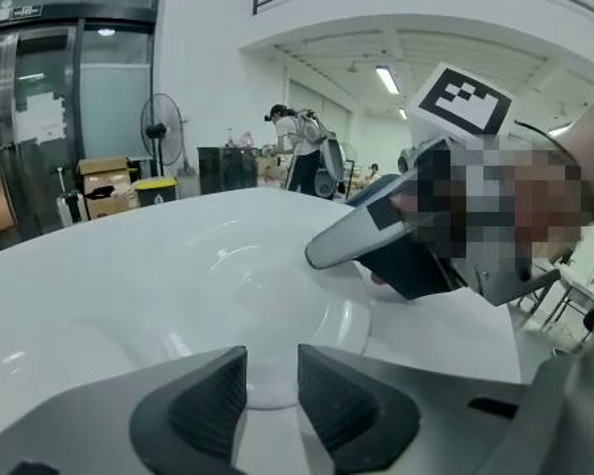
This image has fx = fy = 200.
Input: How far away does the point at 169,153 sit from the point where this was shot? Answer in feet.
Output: 6.6
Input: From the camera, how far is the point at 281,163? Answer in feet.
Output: 12.1
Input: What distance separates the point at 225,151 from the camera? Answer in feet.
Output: 6.6
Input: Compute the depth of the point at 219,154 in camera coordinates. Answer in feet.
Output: 6.4
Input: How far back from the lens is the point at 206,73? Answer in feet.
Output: 6.6
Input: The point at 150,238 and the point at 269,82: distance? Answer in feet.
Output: 12.1
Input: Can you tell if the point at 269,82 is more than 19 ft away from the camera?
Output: No.
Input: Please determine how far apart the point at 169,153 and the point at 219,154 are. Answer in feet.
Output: 2.3
